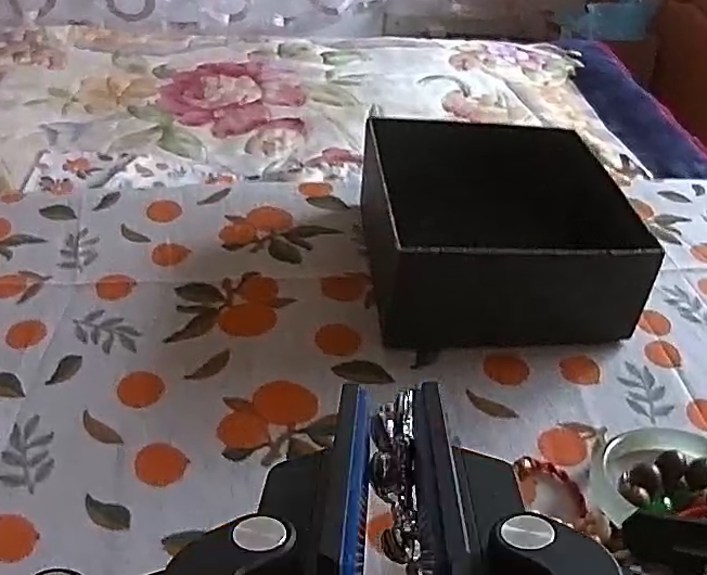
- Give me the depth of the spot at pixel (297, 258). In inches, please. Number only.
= 14.0
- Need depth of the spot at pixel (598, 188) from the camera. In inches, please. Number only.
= 13.5
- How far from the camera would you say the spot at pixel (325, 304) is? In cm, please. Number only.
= 32.9
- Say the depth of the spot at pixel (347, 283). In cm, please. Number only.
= 34.2
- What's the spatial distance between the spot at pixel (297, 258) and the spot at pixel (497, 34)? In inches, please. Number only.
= 81.7
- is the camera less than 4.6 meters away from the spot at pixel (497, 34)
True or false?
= True.
